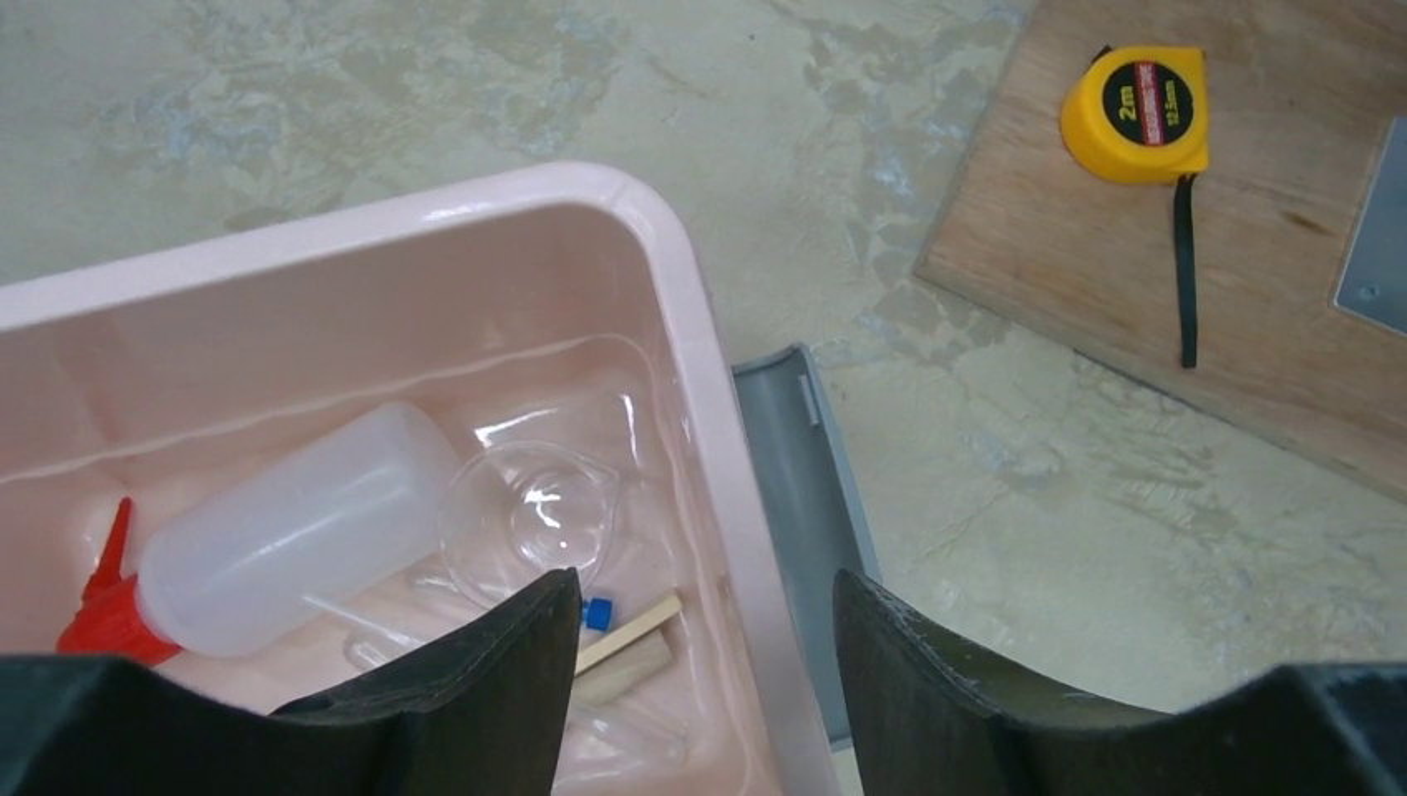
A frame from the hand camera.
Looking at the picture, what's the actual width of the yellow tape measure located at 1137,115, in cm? ~5.9 cm
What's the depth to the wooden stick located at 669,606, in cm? ~29.4 cm
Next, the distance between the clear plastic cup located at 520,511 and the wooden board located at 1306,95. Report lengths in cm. ~40.3 cm
